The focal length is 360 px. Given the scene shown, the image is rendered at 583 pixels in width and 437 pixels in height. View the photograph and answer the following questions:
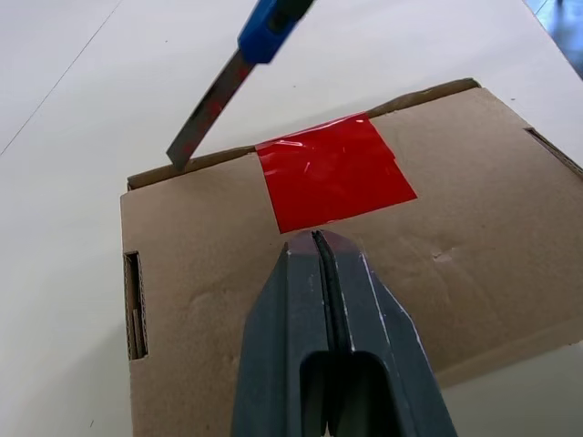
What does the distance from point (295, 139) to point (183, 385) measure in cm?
8.5

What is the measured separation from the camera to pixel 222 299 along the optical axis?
0.100 metres

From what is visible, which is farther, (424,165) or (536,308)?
(424,165)

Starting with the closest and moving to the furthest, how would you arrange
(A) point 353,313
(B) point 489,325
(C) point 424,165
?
(A) point 353,313
(B) point 489,325
(C) point 424,165

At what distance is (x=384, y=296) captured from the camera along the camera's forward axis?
66 mm

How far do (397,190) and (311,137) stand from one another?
0.036 meters

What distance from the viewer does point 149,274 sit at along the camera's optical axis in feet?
0.340

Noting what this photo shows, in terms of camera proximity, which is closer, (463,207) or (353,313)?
(353,313)

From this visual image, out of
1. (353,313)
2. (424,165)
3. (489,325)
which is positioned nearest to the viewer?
(353,313)

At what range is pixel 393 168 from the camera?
0.118m

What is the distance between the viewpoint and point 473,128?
0.412 feet

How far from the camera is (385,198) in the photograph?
0.111 m

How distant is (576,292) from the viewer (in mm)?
86

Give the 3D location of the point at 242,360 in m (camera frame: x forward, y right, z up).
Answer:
(0.059, -0.008, -0.023)

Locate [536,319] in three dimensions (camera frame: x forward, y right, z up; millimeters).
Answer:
(85, 59, -24)

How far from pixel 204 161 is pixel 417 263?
0.079 m

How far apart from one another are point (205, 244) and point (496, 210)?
8.8 centimetres

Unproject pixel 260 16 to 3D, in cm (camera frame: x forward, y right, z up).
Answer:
(9.8, -0.8, 5.6)

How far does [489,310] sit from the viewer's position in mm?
87

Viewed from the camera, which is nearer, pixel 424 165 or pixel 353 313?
pixel 353 313

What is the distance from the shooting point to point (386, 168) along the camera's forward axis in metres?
0.117

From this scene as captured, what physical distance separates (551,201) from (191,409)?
0.113 metres

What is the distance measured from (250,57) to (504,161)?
0.288ft
